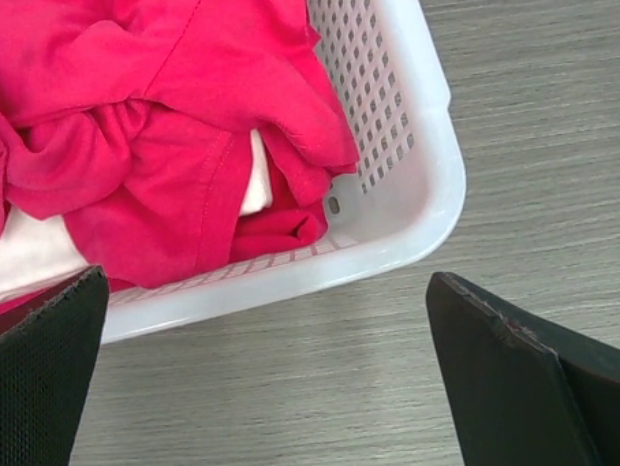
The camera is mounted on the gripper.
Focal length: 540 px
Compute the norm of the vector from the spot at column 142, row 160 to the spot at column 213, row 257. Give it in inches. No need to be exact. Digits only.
2
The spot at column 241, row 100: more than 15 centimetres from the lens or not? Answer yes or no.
Yes.
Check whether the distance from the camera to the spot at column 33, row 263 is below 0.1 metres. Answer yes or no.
No.
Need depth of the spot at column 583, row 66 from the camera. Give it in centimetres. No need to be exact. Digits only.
34
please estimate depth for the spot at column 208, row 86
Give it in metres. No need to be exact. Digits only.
0.24
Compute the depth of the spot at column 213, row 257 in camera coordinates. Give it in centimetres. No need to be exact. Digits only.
26
